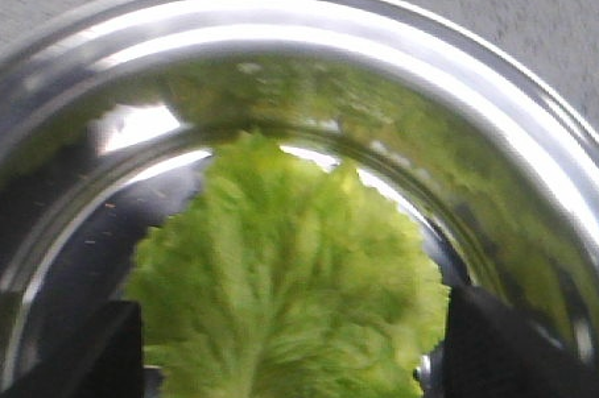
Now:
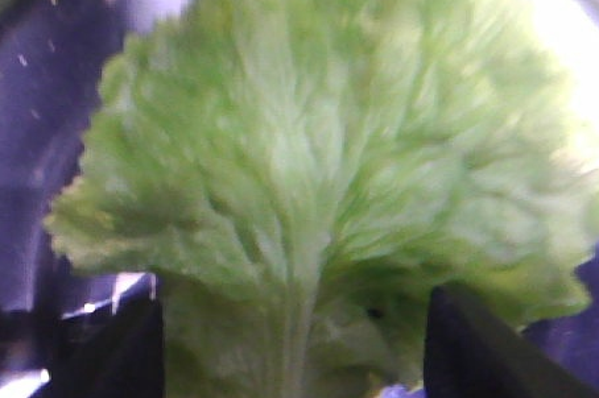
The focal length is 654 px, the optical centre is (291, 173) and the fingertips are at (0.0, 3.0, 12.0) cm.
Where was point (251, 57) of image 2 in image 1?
[218, 240]
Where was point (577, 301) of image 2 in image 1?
[415, 391]
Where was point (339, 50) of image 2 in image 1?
[270, 236]
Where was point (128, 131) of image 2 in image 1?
[149, 283]
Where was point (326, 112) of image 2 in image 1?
[262, 272]
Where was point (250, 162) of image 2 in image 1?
[217, 302]
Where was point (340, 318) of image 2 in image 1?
out of view
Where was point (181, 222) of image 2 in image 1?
[176, 337]
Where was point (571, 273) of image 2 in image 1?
[409, 374]
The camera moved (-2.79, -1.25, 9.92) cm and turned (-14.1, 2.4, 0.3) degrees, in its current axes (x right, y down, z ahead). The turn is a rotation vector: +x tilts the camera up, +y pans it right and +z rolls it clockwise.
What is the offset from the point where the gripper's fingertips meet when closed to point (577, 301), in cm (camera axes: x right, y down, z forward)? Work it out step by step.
In image 1: (415, 391)
Lens distortion: small
Without the rotation = (415, 391) rotated by (14.1, -2.4, -0.3) degrees = (382, 221)
Shift in x = 382 − 577 = -195 px
Pixels from centre = 382 − 291 = 91 px
Depth = (focal length × move right − pixels from centre × move ahead) ÷ shift = (654 × (-2.79) − 91 × 9.92) ÷ (-195) = (-1824.66 − 902.72) ÷ (-195) = -2727.38 ÷ (-195) = 14.0 cm
Right of the camera = (x − centre x) × depth ÷ focal length = (577 − 291) × 14.0 ÷ 654 = 6.1 cm
Down from the camera = (y − centre y) × depth ÷ focal length = (301 − 173) × 14.0 ÷ 654 = 2.7 cm
Offset = (right, down, depth) − fingertips = (6.1, 2.7, 14.0) − (0.0, 3.0, 12.0) = (6.1, -0.3, 2.0) cm
If I closed now, would that point be between the fingertips? no
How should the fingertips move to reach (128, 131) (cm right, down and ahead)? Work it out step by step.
In image 1: (149, 283)
Lens distortion: small
Without the rotation = (149, 283) rotated by (14.1, -2.4, -0.3) degrees = (122, 122)
Shift in y = 122 − 131 = -9 px, too small to triangulate
Estimated depth ≈ 11.7 cm
Right of the camera = (x − centre x) × depth ÷ focal length = (128 − 291) × 11.7 ÷ 654 = -2.9 cm
Down from the camera = (y − centre y) × depth ÷ focal length = (131 − 173) × 11.7 ÷ 654 = -0.8 cm
Offset = (right, down, depth) − fingertips = (-2.9, -0.8, 11.7) − (0.0, 3.0, 12.0) = (-2.9, -3.8, -0.3) cm
If I closed now, would that point be between the fingertips? no
